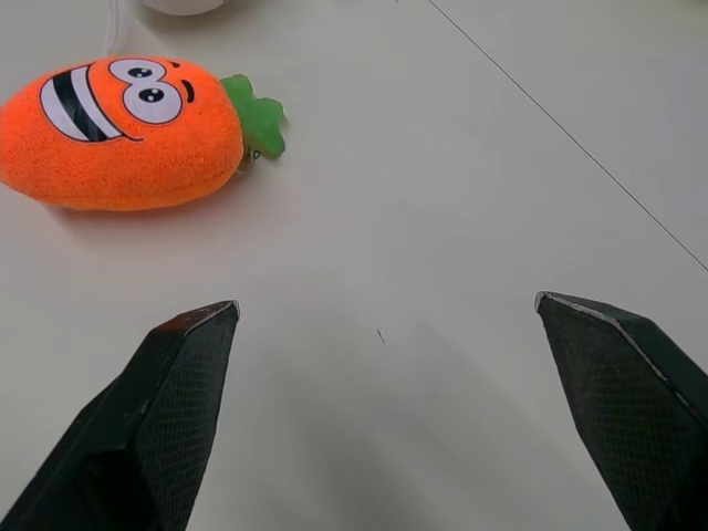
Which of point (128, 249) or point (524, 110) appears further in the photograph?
point (524, 110)

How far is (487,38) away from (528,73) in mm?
36

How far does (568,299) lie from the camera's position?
93 mm

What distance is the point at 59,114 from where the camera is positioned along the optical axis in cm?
16.1

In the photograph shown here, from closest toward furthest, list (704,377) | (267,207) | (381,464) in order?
(704,377) < (381,464) < (267,207)

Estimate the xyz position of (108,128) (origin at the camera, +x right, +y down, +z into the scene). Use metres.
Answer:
(-0.090, -0.052, 0.164)

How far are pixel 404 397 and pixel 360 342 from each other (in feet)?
0.089

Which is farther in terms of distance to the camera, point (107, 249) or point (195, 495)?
point (107, 249)

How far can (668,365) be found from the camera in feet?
0.214

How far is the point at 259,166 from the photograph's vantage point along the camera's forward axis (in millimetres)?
211

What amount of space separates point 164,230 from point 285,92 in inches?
3.89

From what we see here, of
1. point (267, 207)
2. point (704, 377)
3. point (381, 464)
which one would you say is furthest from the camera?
point (267, 207)

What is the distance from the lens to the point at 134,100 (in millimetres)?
167

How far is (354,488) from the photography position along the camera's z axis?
5.42 inches

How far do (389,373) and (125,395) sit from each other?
11.9 centimetres

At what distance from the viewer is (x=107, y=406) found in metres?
0.061

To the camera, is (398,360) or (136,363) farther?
(398,360)

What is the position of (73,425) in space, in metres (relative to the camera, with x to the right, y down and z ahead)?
(-0.038, 0.022, 0.060)

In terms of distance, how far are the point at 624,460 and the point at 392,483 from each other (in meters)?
0.088

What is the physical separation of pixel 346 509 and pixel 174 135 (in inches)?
5.85

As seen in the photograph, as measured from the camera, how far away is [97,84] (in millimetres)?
167

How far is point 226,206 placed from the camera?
0.200 metres

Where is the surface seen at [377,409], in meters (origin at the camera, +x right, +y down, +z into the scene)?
(0.011, 0.052, 0.157)
